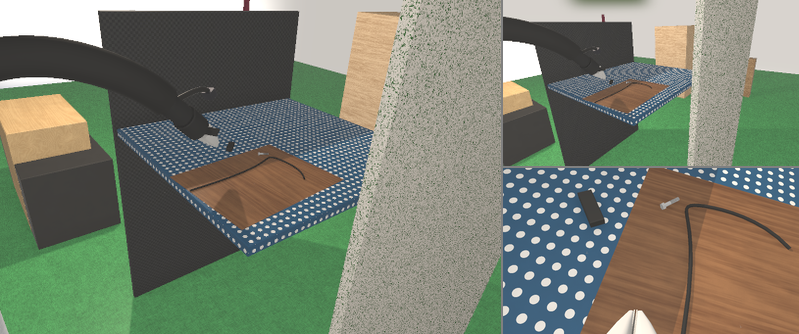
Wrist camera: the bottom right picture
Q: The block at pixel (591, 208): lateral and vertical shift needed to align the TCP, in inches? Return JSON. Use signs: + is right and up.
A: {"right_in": -2.8, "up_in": 2.3}
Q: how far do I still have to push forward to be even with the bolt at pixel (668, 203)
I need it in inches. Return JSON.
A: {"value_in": 7.3}
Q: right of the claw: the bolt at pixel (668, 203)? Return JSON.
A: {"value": true}
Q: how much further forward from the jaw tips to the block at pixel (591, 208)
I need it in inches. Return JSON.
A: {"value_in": 6.0}
